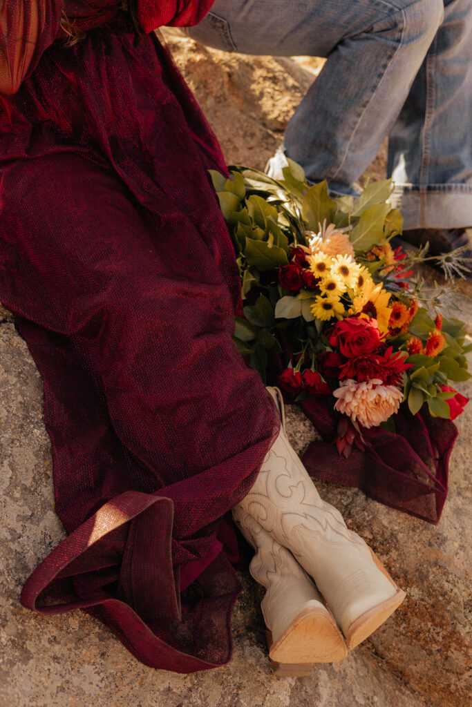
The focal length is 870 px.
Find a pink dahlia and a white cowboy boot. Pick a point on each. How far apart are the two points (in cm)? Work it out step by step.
Pink dahlia: at (367, 401), depth ≈ 114.1 cm
White cowboy boot: at (321, 540), depth ≈ 105.4 cm
Gap in the image plane ≈ 17.9 cm
Depth gap = 114.1 - 105.4 = 8.7 cm
Distance = √(gap in the image plane² + depth gap²) = √(17.9² + 8.7²) = 19.9 cm
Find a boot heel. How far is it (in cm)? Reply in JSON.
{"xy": [374, 613], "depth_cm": 98.2}
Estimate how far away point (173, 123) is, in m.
1.18
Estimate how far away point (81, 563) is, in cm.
95.2
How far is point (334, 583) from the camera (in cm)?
102.9
